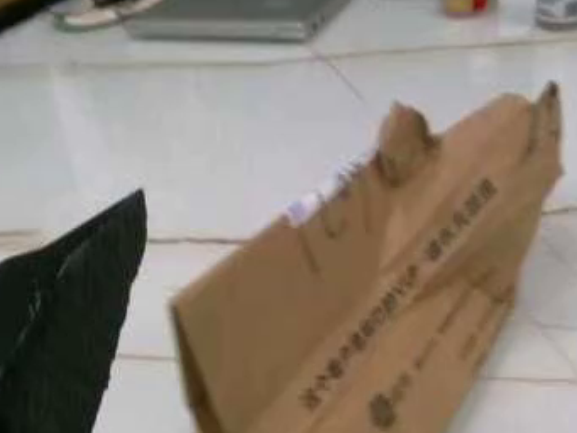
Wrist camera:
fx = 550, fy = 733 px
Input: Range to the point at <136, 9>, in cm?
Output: roughly 92.7 centimeters
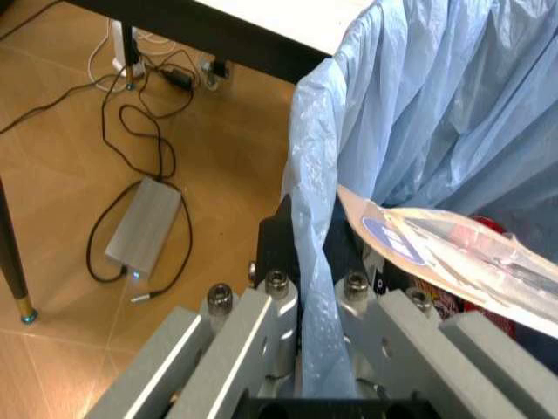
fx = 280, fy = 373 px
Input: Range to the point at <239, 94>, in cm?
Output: roughly 136.2 centimeters
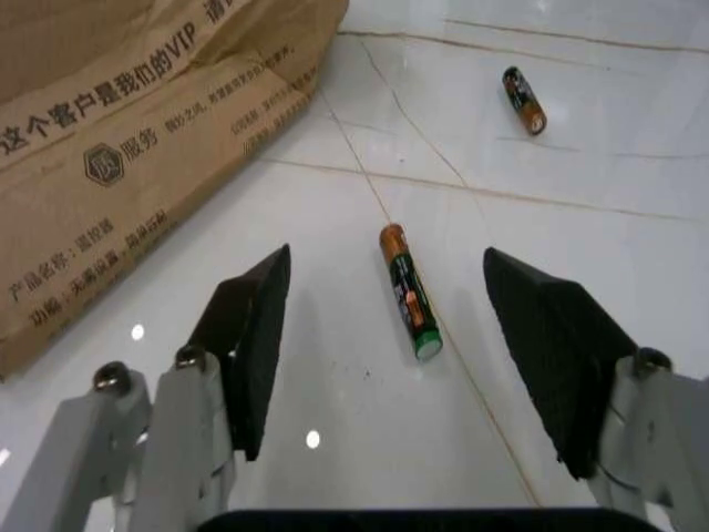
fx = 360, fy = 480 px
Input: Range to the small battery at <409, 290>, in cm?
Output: roughly 12.8 centimeters
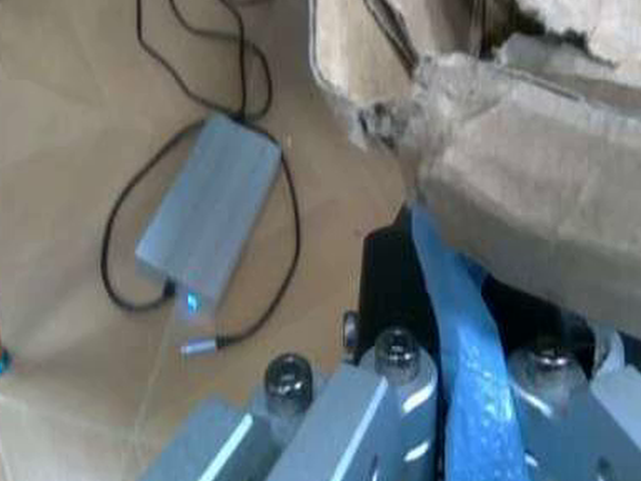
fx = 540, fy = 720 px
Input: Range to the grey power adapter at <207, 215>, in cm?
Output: roughly 91.0 centimeters
